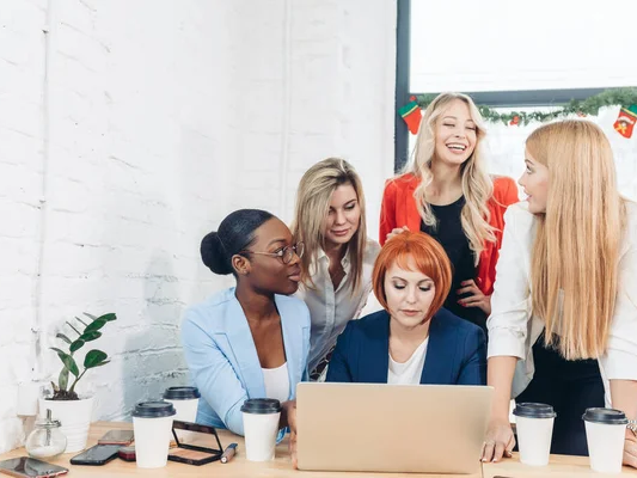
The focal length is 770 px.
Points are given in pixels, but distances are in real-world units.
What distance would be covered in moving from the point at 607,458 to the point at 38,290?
50.5 inches

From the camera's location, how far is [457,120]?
2.45 meters

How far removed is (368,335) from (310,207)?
1.65ft

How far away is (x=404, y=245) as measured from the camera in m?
1.95

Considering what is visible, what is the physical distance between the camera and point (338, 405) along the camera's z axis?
143cm

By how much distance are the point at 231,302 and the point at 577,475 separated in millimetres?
984

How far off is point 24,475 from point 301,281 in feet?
3.43

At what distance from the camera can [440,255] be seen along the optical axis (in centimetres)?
194

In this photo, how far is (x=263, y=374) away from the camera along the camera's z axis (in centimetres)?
205

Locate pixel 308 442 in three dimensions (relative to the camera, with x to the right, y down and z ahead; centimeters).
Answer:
(-2, 39, 147)

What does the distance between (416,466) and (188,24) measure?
1.70 meters

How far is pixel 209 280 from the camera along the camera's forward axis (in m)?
2.78

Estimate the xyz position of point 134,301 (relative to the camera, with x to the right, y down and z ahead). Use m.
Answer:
(-0.54, 0.18, 2.26)

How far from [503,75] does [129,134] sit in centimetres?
177

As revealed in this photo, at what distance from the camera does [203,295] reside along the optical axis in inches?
108

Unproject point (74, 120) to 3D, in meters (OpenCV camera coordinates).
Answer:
(-0.60, -0.29, 1.93)

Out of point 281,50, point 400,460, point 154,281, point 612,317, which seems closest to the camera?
point 400,460

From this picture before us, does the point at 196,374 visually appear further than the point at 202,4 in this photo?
No

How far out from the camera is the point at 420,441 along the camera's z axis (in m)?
1.45

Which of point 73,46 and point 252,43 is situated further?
point 252,43

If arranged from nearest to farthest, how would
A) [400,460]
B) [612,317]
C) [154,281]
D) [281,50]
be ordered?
[400,460], [612,317], [154,281], [281,50]

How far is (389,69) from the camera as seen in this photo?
3.26 metres

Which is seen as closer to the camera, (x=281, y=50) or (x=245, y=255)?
(x=245, y=255)
